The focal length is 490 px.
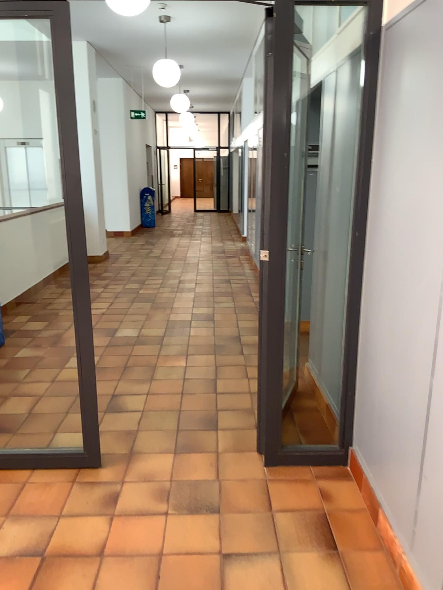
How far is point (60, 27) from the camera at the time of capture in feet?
7.66

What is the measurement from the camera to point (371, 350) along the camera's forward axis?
232 centimetres

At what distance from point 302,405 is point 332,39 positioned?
2.23 metres

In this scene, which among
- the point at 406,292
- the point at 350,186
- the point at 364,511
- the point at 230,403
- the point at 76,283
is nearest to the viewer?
the point at 406,292

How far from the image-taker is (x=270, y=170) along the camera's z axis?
2.44m

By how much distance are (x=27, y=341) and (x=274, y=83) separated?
11.2ft

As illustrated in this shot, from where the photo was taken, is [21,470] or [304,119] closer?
[21,470]

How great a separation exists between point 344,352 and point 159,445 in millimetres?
1192

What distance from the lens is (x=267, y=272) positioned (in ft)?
8.42

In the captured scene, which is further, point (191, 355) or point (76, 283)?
point (191, 355)

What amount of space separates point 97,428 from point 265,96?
6.42 feet

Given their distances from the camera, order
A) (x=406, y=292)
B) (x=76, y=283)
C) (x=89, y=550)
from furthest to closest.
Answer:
(x=76, y=283)
(x=89, y=550)
(x=406, y=292)

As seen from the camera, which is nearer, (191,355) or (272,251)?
(272,251)

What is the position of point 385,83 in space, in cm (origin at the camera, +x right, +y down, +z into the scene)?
(71, -89, 212)

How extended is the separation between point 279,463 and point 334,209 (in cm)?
148

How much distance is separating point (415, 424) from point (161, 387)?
2186 millimetres

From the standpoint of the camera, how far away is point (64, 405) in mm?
3330

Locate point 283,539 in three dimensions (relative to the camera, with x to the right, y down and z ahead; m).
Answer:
(0.28, 1.09, 2.14)

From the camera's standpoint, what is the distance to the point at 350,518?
226 cm

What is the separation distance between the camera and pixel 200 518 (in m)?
2.27

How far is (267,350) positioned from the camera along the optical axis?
2.64m

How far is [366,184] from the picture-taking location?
2.31 meters

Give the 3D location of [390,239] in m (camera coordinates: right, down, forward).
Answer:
(0.71, -0.21, 2.06)
